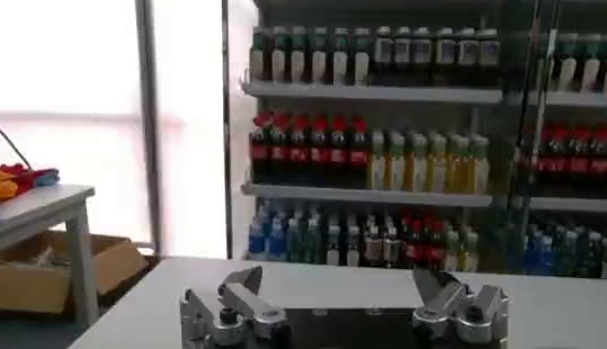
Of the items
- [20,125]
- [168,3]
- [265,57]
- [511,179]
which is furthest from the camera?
[20,125]

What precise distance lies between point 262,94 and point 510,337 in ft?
3.618

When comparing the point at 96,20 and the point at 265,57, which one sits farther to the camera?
the point at 96,20

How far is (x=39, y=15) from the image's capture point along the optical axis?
6.698 ft

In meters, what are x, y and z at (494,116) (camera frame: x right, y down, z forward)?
(0.684, -0.207, 1.301)

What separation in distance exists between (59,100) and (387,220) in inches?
75.49

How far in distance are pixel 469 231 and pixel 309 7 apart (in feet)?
3.544

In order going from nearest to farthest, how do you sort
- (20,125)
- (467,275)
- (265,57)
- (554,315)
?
(554,315), (467,275), (265,57), (20,125)

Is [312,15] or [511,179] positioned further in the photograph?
[312,15]

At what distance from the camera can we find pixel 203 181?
208.9 cm

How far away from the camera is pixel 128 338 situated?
0.408 meters

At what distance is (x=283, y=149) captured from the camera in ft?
4.375

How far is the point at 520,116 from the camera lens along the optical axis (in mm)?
1115

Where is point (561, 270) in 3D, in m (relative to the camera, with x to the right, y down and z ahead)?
(0.941, 0.351, 1.301)

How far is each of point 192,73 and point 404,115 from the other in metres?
1.124

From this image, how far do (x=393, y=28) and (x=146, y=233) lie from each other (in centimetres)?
173.4

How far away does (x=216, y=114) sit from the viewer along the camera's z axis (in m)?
2.007

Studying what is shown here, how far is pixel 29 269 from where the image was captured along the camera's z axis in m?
1.746

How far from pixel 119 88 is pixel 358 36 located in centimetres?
141.7

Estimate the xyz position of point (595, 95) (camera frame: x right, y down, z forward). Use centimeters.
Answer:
(97.2, -26.5, 119.8)

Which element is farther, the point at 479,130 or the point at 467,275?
the point at 479,130

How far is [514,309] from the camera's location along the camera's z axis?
47.3 cm

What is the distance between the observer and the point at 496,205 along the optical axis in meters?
1.254
